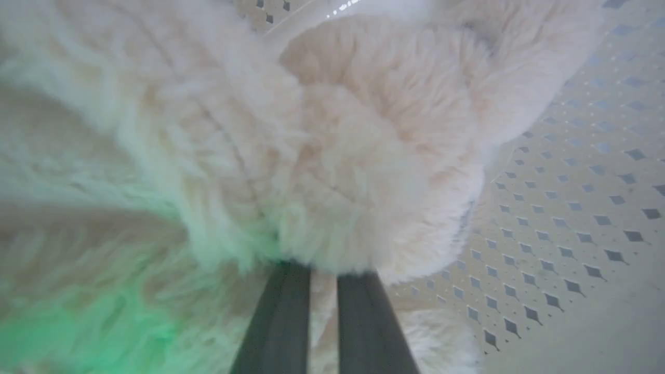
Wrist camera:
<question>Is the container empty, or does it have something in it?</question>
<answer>It has something soft and fluffy in it.</answer>
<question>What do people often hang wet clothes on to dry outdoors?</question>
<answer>A washing line</answer>
<question>Estimate the camera's range to the basket at pixel (572,218).</question>
<answer>Looks like 14.2 centimeters.</answer>
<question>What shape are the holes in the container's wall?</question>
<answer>They are small diamonds arranged in rows.</answer>
<question>How long would a straight line from pixel (508,258) to the basket at pixel (572,218) be?</question>
<answer>Straight line: 4.2 centimeters.</answer>
<question>Please report the distance between the lens and pixel (509,208).</question>
<answer>I'd say 17.5 centimeters.</answer>
<question>is the camera less than 7.1 centimeters away from pixel (514,238)
Reply YES or NO.</question>
<answer>NO.</answer>
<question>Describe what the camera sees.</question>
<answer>A pale, fluffy item, perhaps a soft toy or something made of plush fabric, fills much of the view inside a white container. The dark gripper fingers reach in from the bottom edge. A green glow falls on the fluff at the lower left.</answer>
